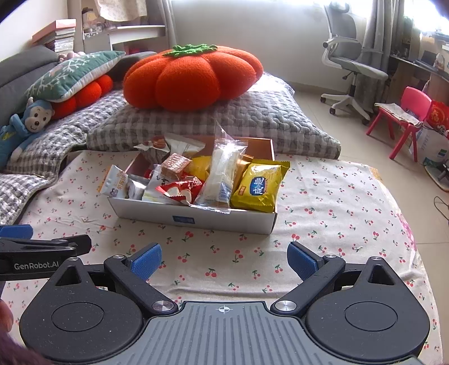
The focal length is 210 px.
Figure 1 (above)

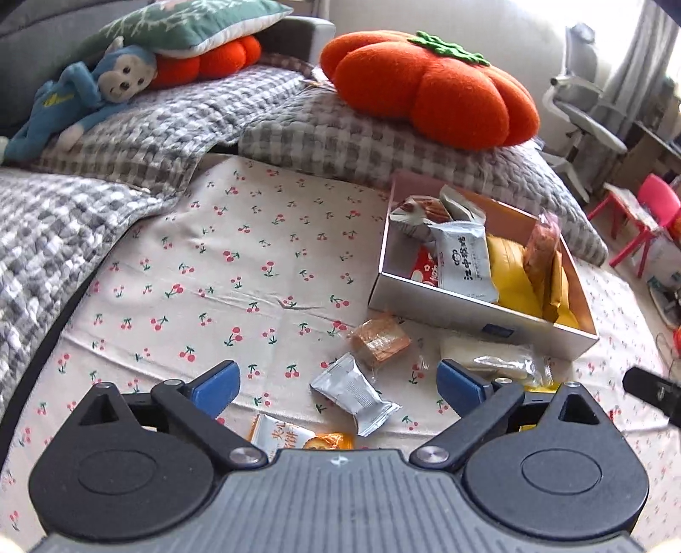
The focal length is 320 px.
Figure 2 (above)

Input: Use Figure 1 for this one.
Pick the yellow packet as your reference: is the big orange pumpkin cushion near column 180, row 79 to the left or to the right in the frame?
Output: Left
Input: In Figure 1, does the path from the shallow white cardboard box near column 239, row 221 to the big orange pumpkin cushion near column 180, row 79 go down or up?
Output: Up
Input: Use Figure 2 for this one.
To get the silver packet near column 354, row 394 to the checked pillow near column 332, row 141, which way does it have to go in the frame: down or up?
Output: Up
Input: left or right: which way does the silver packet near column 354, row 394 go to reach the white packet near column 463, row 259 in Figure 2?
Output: Right
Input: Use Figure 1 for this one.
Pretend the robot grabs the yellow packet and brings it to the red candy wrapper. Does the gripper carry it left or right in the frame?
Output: Left
